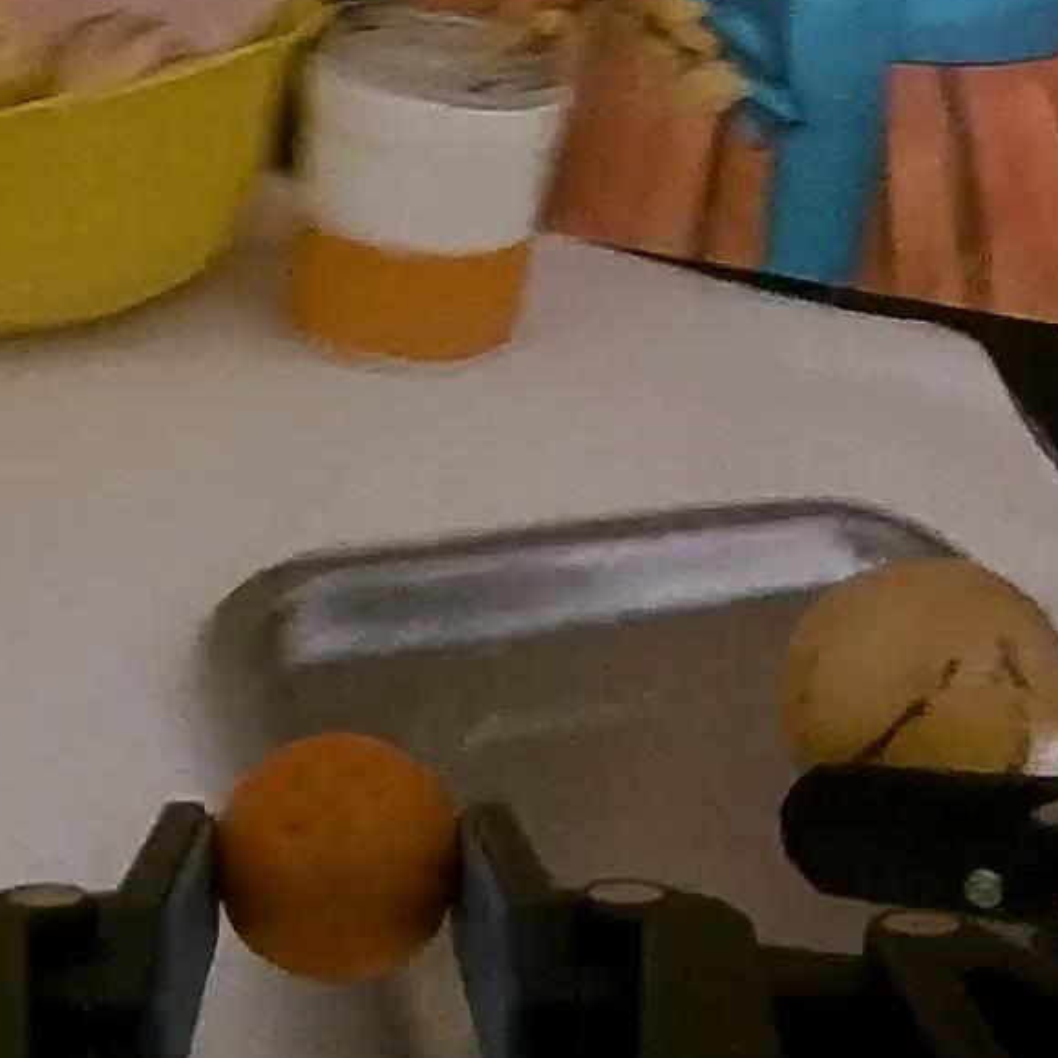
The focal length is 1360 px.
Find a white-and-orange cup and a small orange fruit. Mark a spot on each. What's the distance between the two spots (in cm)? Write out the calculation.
White-and-orange cup: pixel (424, 183), depth ~ 39.8 cm
Small orange fruit: pixel (337, 852), depth ~ 12.8 cm
Gap in the image plane ~ 13.2 cm
Depth gap = 39.8 - 12.8 = 27.0 cm
Straight-line distance = sqrt(gap in the image plane**2 + depth gap**2) = sqrt(13.2**2 + 27.0**2) = 30.1 cm
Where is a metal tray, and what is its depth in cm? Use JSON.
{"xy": [598, 550], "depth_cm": 33.5}
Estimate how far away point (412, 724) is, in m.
0.294
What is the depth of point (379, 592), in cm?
31.8
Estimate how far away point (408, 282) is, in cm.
41.6
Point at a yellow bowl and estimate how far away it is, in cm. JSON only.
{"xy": [10, 194], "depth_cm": 36.1}
